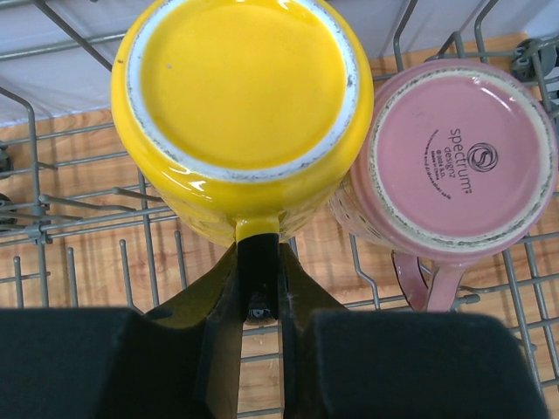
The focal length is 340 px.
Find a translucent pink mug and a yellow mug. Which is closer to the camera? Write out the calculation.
Translucent pink mug: pixel (458, 157), depth ≈ 13.7 cm
Yellow mug: pixel (240, 87), depth ≈ 10.0 cm
Comparison: 10.0 < 13.7
Answer: yellow mug
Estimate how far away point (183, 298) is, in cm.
8.5
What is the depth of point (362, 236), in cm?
19.0
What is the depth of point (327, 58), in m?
0.103
